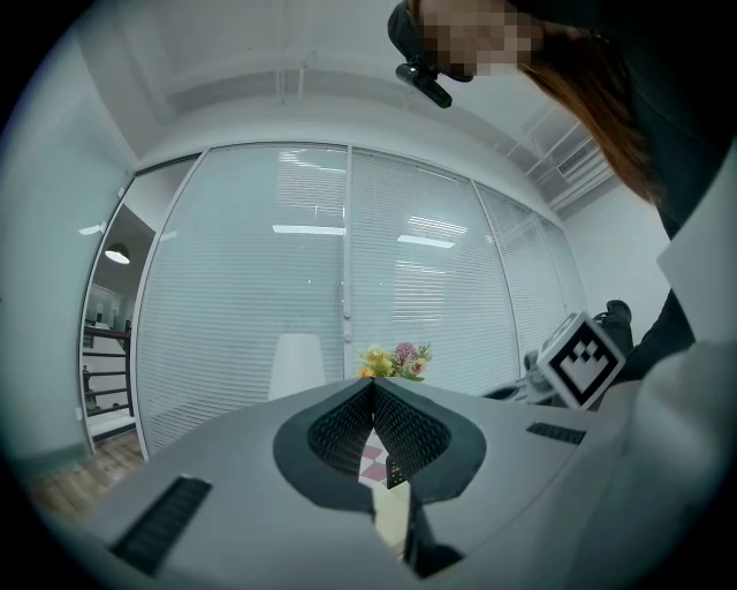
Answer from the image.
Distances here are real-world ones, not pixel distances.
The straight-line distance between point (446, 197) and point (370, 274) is 895 mm.
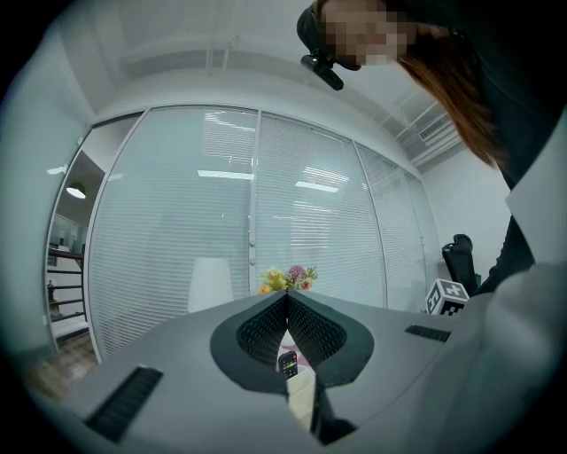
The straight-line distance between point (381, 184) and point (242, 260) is 1623 mm.
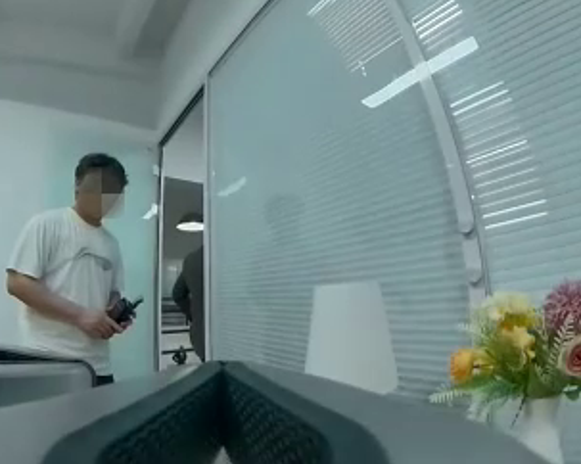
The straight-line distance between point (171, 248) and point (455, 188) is 2156 mm.
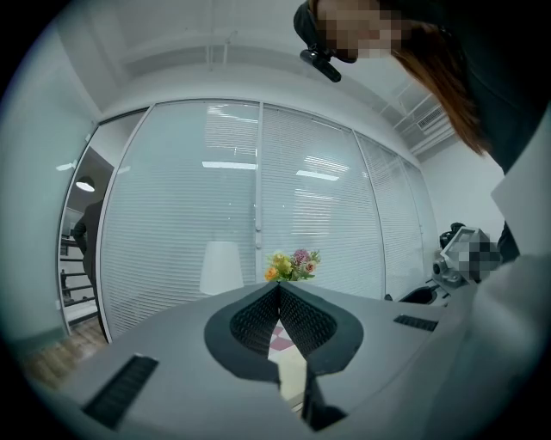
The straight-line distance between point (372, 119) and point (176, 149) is 2816 mm.
